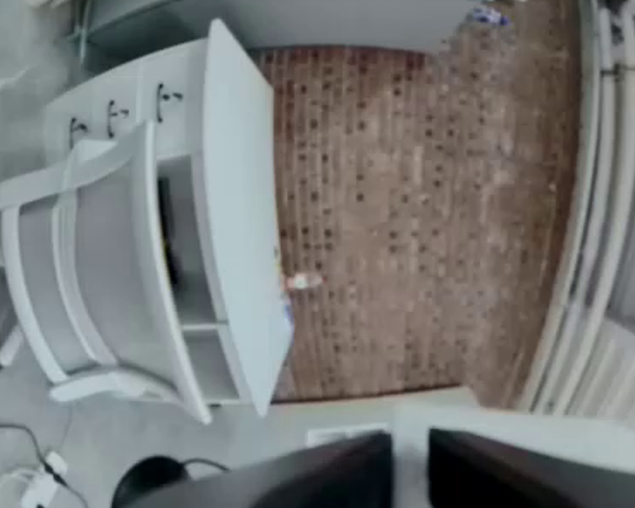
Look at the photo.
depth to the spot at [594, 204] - 36.5 in
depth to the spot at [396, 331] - 58.7 in
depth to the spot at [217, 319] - 33.4 in
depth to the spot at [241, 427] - 57.6 in
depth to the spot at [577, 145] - 42.3 in
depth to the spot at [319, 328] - 60.6 in
